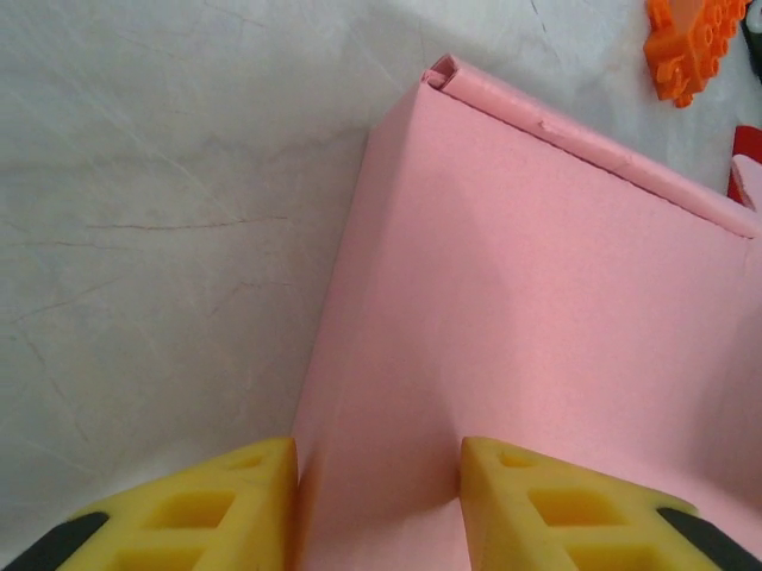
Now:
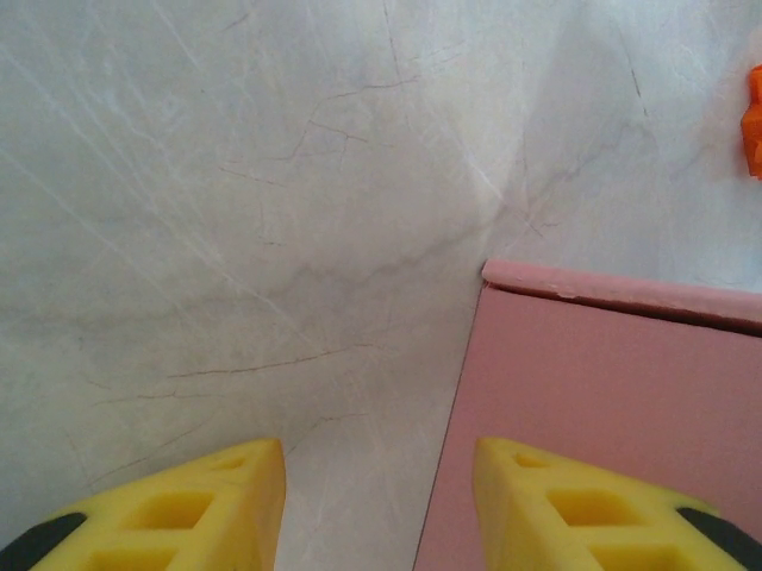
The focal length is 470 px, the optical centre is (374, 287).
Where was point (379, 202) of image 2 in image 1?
[281, 84]
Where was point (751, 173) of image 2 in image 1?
[658, 93]
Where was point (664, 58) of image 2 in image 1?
out of view
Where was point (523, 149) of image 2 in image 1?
[422, 49]
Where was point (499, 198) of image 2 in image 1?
[402, 92]
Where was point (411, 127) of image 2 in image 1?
[306, 18]
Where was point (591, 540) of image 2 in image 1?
on the gripper
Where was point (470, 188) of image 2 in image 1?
[372, 81]
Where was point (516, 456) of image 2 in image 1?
on the gripper
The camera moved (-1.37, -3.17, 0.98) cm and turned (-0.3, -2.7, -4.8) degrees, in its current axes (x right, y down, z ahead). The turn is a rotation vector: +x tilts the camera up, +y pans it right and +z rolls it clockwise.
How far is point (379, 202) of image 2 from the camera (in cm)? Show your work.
Same point in image 1: (281, 84)
Lens distortion: small
With the camera's turn undone = (281, 84) rotated by (0.3, 2.7, 4.8) degrees = (321, 76)
Parallax in y = 76 - 202 = -126 px
Pixels from centre = 76 - 287 = -211 px
Depth = (focal length × move down - pixels from centre × move ahead) / parallax = (470 × (-3.17) - (-211) × 0.98) / (-126) = (-1489.9 - (-206.78)) / (-126) = -1283.12 / (-126) = 10.2 cm
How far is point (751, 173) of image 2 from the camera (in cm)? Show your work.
Same point in image 1: (658, 93)
Lens distortion: small
With the camera's turn undone = (658, 93) rotated by (0.3, 2.7, 4.8) degrees = (706, 110)
Parallax in y = 110 - 173 = -63 px
Pixels from centre = 110 - 287 = -177 px
Depth = (focal length × move down - pixels from centre × move ahead) / parallax = (470 × (-3.17) - (-177) × 0.98) / (-63) = (-1489.9 - (-173.46)) / (-63) = -1316.44 / (-63) = 20.9 cm
